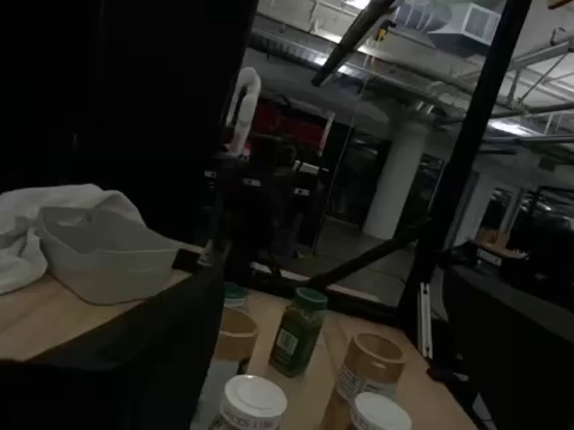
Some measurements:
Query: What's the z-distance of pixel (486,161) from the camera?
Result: 180.6in
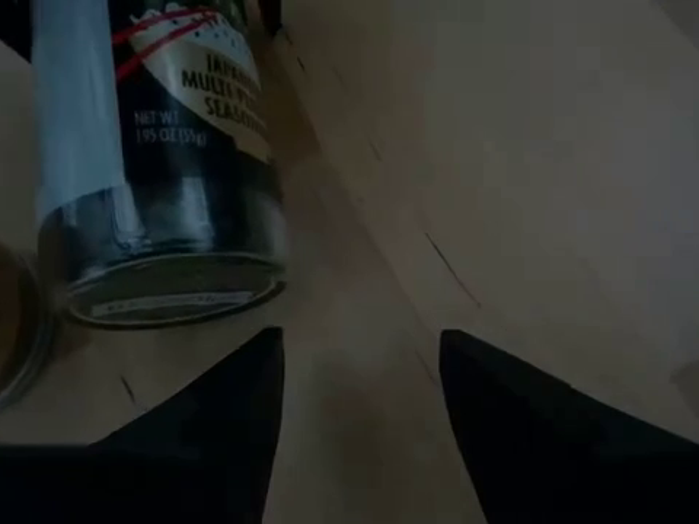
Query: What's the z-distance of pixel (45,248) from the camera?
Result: 3.8in
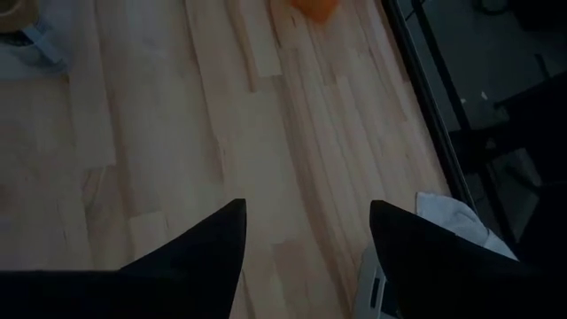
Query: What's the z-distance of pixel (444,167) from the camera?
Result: 21.0in
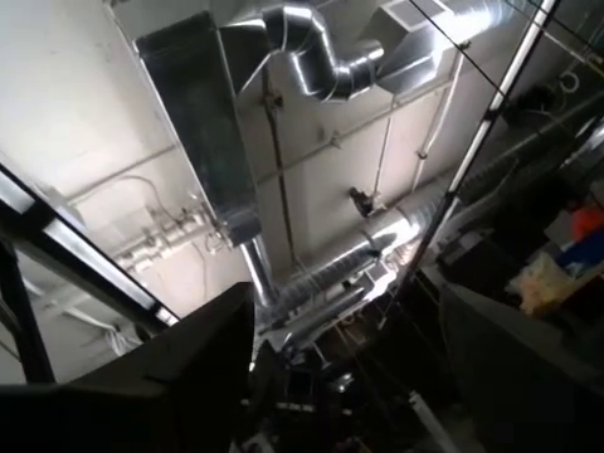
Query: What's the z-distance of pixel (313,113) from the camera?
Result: 126.3in
